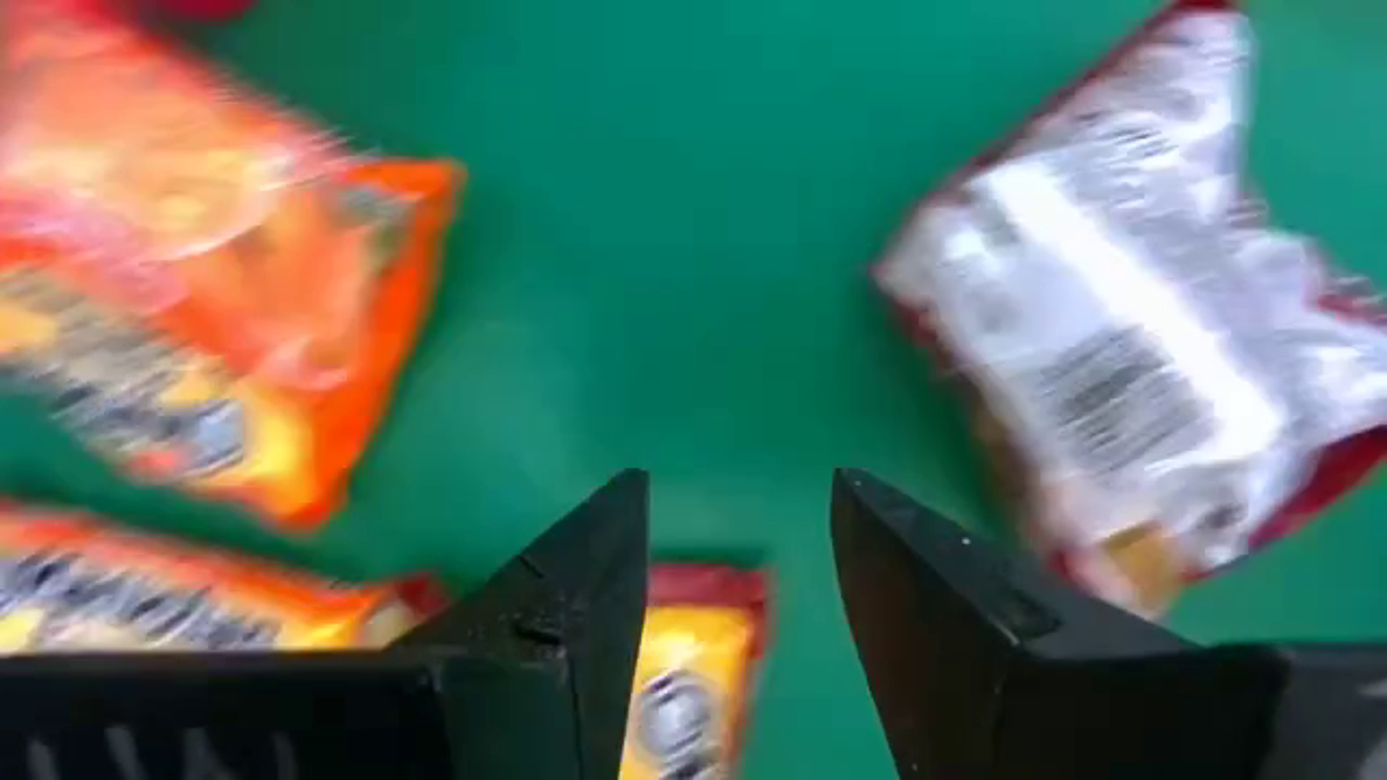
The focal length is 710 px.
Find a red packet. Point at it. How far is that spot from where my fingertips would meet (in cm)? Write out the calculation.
Where the fingertips would meet: at (757, 504), depth ≈ 10.9 cm
Red packet: at (1128, 345), depth ≈ 13.9 cm
Ahead = object depth − fingertip depth = 13.9 − 10.9 = 3.0 cm
Right of the fingertips ≈ 7.6 cm
Down from the fingertips ≈ -2.6 cm
Total distance = √(ahead² + right² + down²) = √(3.0² + 7.6² + (-2.6)²) = 8.6 cm
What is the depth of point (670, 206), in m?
0.197
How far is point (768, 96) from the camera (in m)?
0.192
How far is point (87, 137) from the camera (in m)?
0.169
